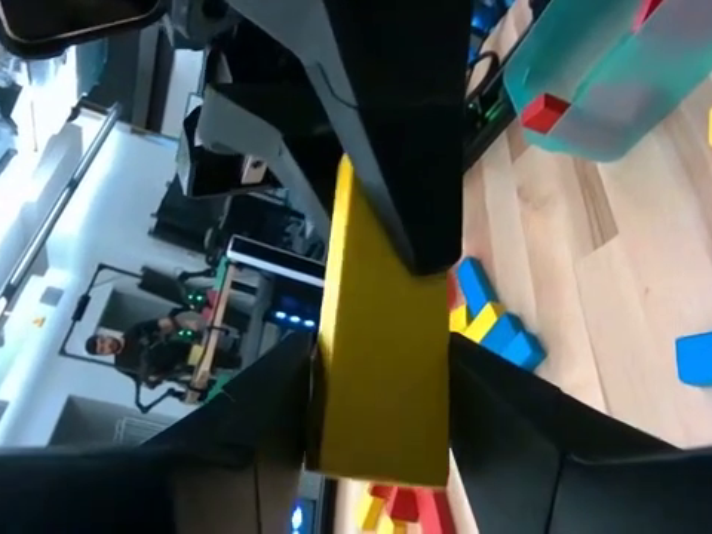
Query: To tow the small yellow oblong wooden block at pixel (481, 325) toward the nearer side edge of the picture, do you pull it left?
Result: No
Query: If this photo were flipped horizontally, which side would the solid red block at pixel (546, 109) be on, right or left?
Result: Left
Query: Stitching this image onto the left end of a panorama, would the small yellow oblong wooden block at pixel (481, 325) sit nearer the stitch line than the far edge?
Result: Yes
Query: With y measured upward from the image's bottom edge, is the y of the solid red block at pixel (546, 109) greater than the y of the small yellow oblong wooden block at pixel (481, 325)?
Result: Yes
